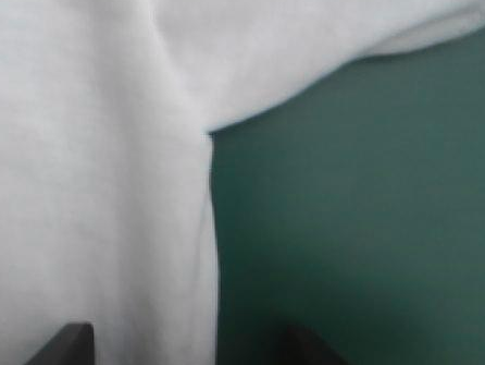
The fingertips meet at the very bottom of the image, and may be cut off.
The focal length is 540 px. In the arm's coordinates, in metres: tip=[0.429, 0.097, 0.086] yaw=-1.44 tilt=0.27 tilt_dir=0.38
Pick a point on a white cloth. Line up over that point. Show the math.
White cloth: pixel (24, 143)
Going straight down, the gripper lands at: (188, 358)
Offset right in the picture ≈ -0.038 m
Offset up in the picture ≈ 0.049 m
Picture right, in the arm's axes = (cos(yaw), sin(yaw)) = (cos(-1.44), sin(-1.44)) = (0.130, -0.991)
Picture up, in the arm's axes = (-sin(yaw), cos(yaw)) = (0.991, 0.130)
Move = offset right × picture right + offset up × picture up = -0.038 × (0.130, -0.991) + 0.049 × (0.991, 0.130) = (0.044, 0.044) m
Goal = tip + move = (0.429, 0.097) + (0.044, 0.044) = (0.473, 0.141) m
Distance to move = √(0.044² + 0.044²) = 0.062 m
Lined up to begin with (within 0.02 m)? 0.062 ≥ 0.02, so no
